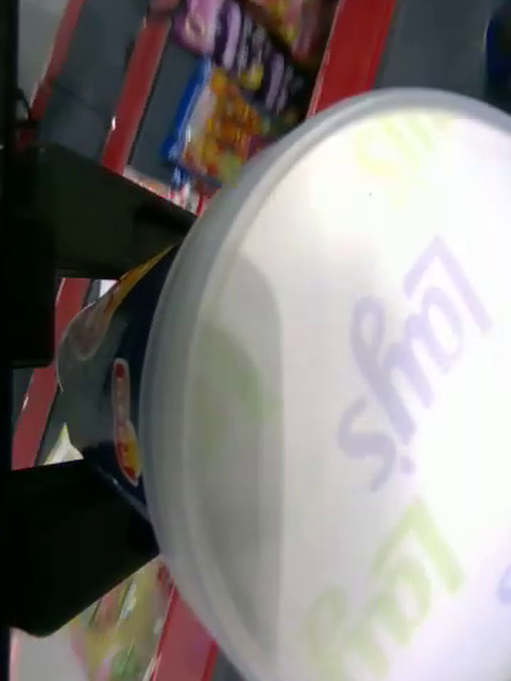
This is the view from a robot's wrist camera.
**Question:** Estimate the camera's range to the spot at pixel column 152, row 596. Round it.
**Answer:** approximately 56 centimetres

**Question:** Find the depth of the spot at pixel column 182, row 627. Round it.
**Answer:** approximately 31 centimetres

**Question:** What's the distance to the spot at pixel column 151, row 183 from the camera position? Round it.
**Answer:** approximately 66 centimetres

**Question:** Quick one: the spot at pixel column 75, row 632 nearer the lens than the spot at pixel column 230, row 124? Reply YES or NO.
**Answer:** YES

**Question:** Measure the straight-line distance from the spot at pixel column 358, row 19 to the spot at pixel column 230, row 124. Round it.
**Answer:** approximately 39 centimetres

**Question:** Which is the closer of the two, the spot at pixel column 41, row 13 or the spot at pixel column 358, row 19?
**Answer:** the spot at pixel column 358, row 19

